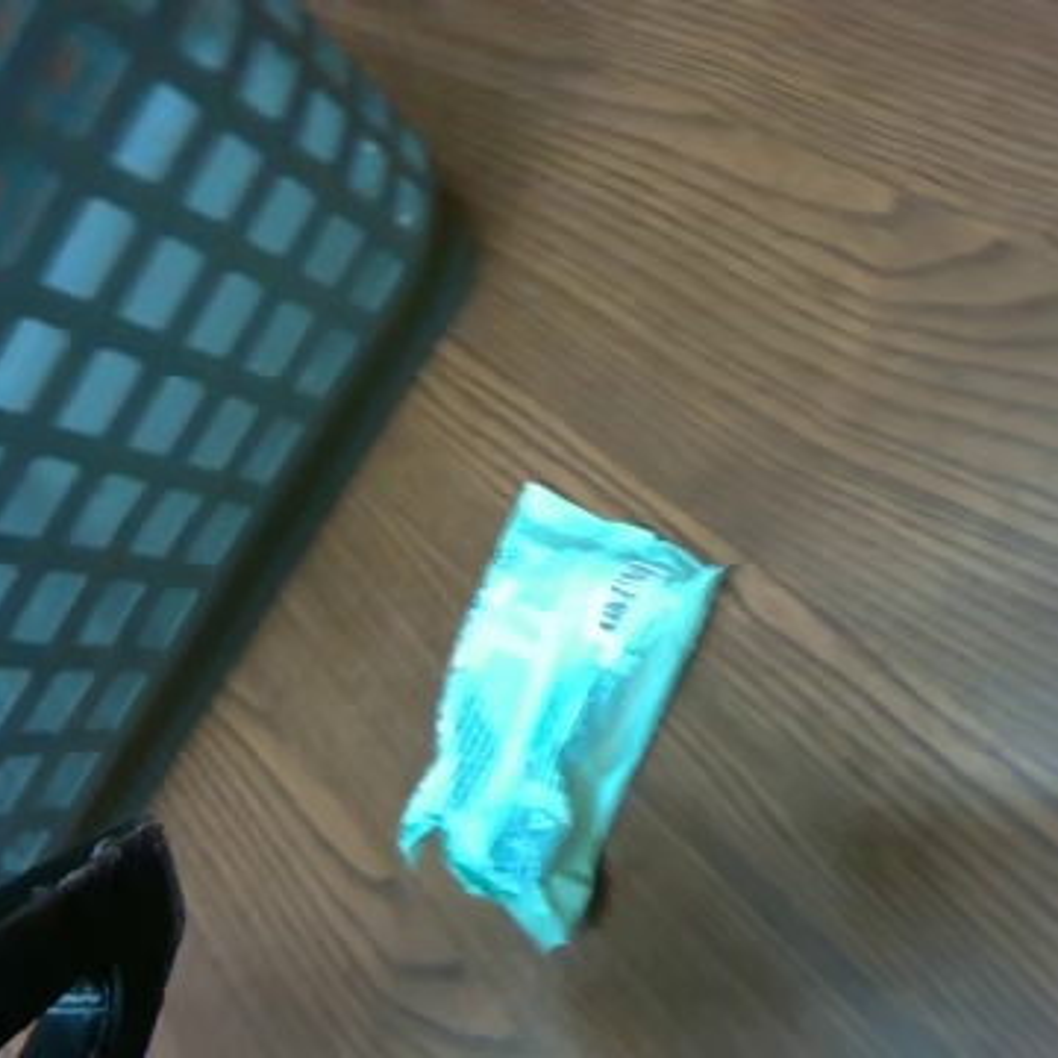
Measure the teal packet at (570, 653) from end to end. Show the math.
True size ~ 12.1 cm
Endpoints: (473, 892), (624, 525)
Apparent size = sqrt((624 - 473)**2 + (892 - 525)**2) = 397 px
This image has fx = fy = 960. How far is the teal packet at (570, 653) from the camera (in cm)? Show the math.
Depth = focal length * true size / apparent size = 960 * 12.1 / 397 = 29.3 cm
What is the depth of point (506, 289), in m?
0.371
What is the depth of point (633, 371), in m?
0.334
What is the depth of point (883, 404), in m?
0.288
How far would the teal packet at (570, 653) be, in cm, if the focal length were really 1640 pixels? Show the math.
Depth = focal length * true size / apparent size = 1640 * 12.1 / 397 = 50.0 cm
